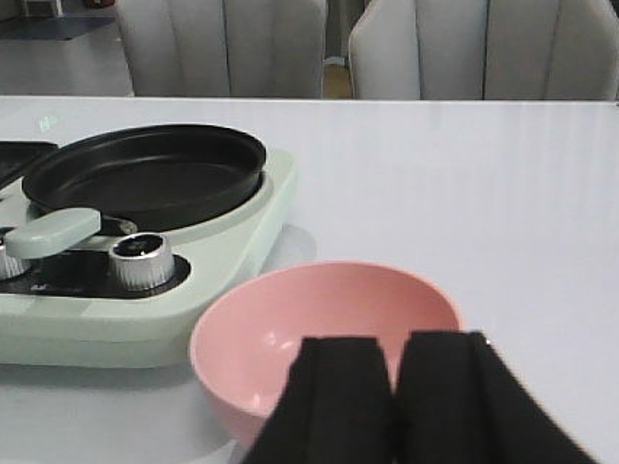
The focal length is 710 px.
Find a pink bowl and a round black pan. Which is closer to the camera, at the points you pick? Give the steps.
Pink bowl: at (246, 339), depth ~ 37.6 cm
Round black pan: at (166, 176), depth ~ 54.7 cm
Comparison: 37.6 < 54.7
Closer: pink bowl
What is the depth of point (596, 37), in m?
1.189
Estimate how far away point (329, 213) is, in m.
0.608
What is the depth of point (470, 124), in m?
0.817
